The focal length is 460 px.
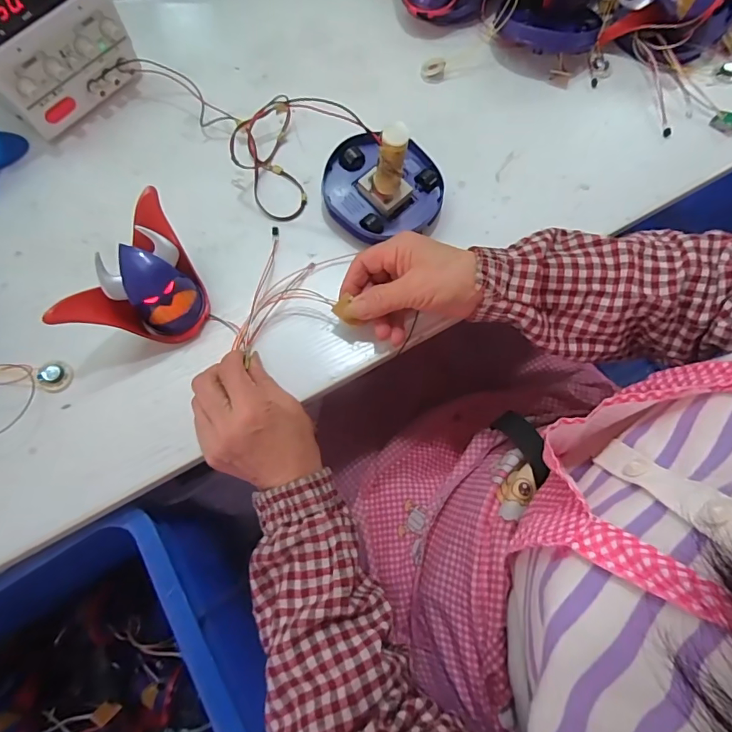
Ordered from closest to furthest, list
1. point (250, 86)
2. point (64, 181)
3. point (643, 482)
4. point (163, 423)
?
point (643, 482) < point (163, 423) < point (64, 181) < point (250, 86)

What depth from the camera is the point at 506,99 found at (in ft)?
1.59

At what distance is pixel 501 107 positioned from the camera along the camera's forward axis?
1.577 ft

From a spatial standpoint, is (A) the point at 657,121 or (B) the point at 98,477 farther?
(A) the point at 657,121

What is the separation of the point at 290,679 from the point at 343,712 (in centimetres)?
3.8

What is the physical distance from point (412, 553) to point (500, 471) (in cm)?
13.4

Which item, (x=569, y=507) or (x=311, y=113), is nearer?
(x=569, y=507)

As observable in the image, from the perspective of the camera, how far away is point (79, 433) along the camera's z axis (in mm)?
369

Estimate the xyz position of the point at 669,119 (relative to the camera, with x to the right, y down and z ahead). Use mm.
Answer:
(321, -262, 480)

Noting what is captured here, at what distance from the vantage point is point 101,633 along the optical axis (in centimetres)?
51.5

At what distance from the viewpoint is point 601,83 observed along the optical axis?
490 mm

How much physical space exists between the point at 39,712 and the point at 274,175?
0.63m

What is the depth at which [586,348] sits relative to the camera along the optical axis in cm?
38.2

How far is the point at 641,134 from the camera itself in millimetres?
475

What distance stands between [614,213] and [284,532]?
0.42m

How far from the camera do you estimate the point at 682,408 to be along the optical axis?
0.28m

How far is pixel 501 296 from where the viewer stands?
0.35m

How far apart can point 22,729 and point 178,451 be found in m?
0.39

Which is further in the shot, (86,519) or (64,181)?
(64,181)

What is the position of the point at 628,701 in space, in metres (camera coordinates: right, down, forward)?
(0.100, 0.127, 0.184)

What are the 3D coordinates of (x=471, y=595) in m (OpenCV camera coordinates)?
(0.087, 0.189, 0.392)

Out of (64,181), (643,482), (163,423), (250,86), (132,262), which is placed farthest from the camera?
(250,86)

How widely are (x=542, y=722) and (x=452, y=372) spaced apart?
1.355 feet
